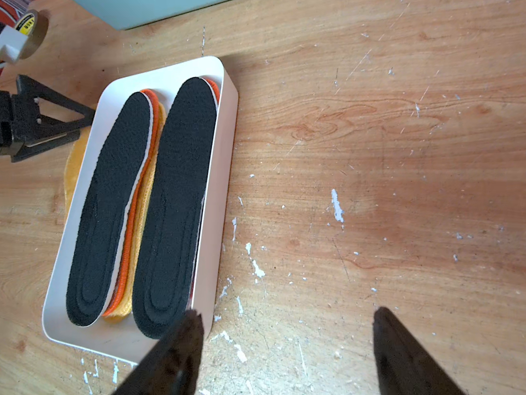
<question>Need the left-right offset of the black insole at (173, 217) wrt the fingertips.
[A] right: 11.1 centimeters
[B] left: 11.1 centimeters</question>
<answer>[B]</answer>
<question>How far must the end effector travel sideways and vertically to aim directly at the storage box at (118, 339)?
[A] left: 16.1 centimeters, up: 16.0 centimeters
[B] left: 16.1 centimeters, down: 16.0 centimeters
[C] right: 16.1 centimeters, up: 16.0 centimeters
[D] right: 16.1 centimeters, down: 16.0 centimeters</question>
<answer>[B]</answer>
<question>What's the approach-axis offset to the storage box at (118, 339) from the fingertips?
[A] 9.6 centimeters
[B] 17.4 centimeters</question>
<answer>[A]</answer>
<question>What is the forward (approach-axis) distance from the jaw tips to the black insole at (173, 217)?
[A] 47.2 centimeters
[B] 26.7 centimeters
[C] 15.1 centimeters
[D] 8.5 centimeters</question>
<answer>[C]</answer>
